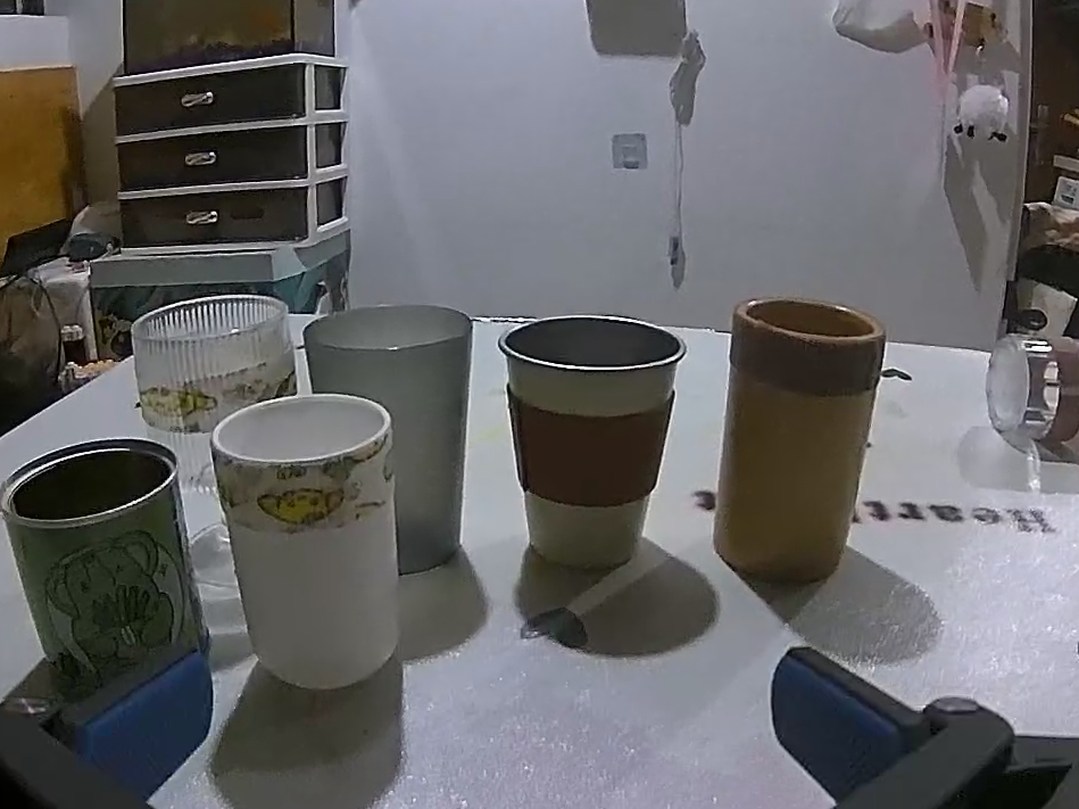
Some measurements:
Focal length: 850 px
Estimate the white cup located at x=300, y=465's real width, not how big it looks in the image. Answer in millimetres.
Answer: 58 mm
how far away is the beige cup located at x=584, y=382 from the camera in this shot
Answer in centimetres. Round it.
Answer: 35 cm
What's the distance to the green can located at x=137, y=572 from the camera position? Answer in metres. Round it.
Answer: 0.29 m
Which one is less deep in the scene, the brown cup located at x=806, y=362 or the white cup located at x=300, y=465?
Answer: The white cup
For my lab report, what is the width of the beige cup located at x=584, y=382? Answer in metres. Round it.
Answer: 0.07 m
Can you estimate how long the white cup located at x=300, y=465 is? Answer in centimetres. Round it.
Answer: 11 cm
